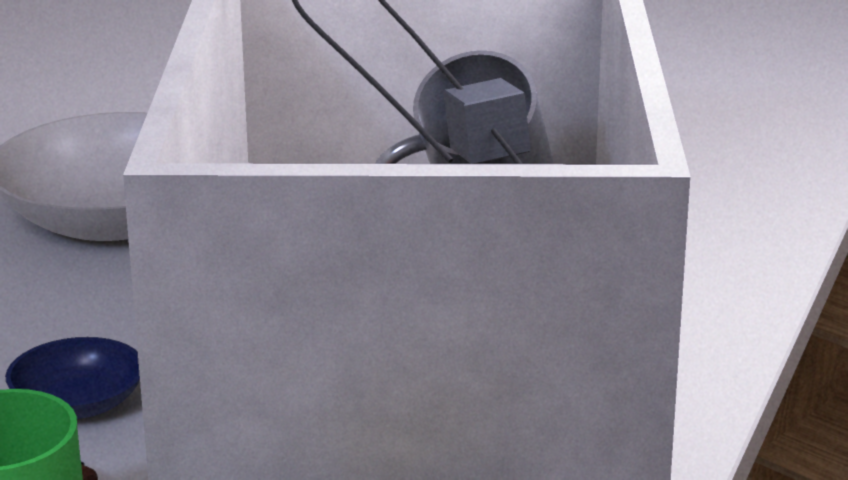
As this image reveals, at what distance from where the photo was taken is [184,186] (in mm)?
857

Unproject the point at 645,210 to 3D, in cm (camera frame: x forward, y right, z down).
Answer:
(85.9, 10.2, -1.4)

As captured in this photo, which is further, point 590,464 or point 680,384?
point 680,384

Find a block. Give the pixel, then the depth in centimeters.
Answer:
(486, 115), 102.8 centimeters

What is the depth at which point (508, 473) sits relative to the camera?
0.924 m

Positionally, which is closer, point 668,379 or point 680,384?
point 668,379

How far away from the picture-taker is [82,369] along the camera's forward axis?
1.120 meters

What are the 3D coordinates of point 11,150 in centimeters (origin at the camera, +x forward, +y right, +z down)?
(133.4, -29.5, -6.4)

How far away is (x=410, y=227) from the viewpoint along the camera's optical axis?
86.5 cm

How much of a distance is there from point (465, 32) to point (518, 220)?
370mm

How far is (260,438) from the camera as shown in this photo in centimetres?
91.7

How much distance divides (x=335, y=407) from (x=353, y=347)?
35 millimetres

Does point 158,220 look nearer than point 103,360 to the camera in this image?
Yes

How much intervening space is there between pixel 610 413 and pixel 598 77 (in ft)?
1.210

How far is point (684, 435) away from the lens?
1.064m

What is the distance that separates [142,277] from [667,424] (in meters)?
0.264

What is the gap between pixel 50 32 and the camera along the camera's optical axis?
5.495 ft

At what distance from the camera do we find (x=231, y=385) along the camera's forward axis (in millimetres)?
904
